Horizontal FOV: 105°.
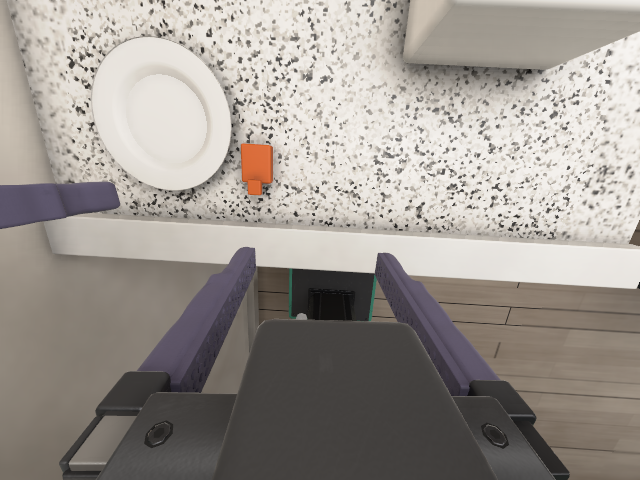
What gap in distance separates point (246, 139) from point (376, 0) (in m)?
0.223

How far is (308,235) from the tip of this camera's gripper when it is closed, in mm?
179

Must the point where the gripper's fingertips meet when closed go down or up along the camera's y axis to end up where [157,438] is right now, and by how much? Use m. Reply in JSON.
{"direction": "down", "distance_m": 0.023}

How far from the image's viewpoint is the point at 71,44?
31.1cm

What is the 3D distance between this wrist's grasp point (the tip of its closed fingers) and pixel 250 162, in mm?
219

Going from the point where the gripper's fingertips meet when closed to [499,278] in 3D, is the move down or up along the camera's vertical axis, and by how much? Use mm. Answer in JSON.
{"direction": "down", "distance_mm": 41}

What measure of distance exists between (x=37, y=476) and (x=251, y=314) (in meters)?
1.019

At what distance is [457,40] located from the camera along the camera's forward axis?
240 mm

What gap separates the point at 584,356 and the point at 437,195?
6.471 ft

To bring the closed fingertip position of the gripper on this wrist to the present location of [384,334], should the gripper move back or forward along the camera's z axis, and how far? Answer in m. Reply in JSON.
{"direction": "back", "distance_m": 0.122}

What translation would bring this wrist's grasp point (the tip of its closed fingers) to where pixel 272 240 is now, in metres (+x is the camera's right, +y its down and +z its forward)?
(-0.065, -0.014, 0.182)

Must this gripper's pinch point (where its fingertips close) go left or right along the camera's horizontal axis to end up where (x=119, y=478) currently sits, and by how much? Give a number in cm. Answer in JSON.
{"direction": "left", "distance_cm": 3.1}

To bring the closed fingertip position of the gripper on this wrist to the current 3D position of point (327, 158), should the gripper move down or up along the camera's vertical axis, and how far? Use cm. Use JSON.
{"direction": "up", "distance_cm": 12.7}

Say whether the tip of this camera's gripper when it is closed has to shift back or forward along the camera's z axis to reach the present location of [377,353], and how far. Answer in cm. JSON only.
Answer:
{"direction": "back", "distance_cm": 12.6}

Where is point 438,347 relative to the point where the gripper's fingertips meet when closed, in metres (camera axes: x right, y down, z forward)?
(0.044, 0.024, -0.080)

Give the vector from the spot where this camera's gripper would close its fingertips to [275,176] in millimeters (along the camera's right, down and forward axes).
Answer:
(-61, -104, 184)

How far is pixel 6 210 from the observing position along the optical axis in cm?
10.8

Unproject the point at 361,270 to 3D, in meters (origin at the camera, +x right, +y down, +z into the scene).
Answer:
(0.060, 0.044, 0.359)

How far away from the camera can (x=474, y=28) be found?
0.218 m

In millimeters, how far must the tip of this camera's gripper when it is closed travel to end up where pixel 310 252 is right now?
186
